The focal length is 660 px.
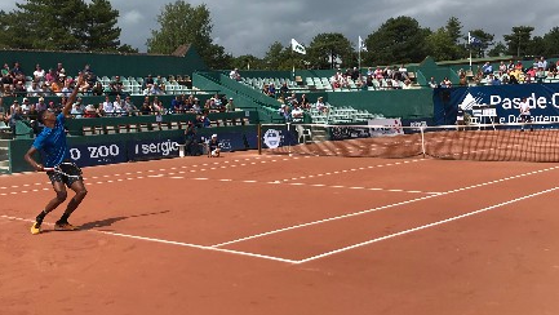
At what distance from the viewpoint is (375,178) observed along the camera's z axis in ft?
60.5

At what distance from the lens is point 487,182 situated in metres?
16.7

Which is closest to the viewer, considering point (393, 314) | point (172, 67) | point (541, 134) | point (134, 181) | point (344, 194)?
point (393, 314)

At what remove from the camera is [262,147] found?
111 ft

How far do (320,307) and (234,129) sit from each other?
26.4 m

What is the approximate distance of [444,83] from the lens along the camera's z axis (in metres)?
52.1

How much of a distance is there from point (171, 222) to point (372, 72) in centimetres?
4271

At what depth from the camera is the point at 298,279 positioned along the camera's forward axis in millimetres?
7846

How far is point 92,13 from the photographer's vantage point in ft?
261

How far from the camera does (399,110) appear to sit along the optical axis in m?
44.8

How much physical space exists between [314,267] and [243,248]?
1.58 m

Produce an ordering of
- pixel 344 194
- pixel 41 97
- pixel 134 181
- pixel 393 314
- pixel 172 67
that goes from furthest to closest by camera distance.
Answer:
1. pixel 172 67
2. pixel 41 97
3. pixel 134 181
4. pixel 344 194
5. pixel 393 314

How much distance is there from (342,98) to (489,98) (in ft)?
31.8

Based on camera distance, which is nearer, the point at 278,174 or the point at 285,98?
the point at 278,174

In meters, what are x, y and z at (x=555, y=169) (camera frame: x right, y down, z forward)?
(7.93, 0.35, 19.15)

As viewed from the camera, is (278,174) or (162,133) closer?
(278,174)

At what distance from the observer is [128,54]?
39.4m

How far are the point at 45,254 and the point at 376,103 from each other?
1476 inches

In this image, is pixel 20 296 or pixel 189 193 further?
pixel 189 193

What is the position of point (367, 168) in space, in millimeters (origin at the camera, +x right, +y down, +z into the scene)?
(2840, 357, 21513)

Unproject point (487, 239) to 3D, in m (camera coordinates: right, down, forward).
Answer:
(3.07, 1.21, 9.82)

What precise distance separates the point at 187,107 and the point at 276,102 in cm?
867

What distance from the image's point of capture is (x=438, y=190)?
15.6 m
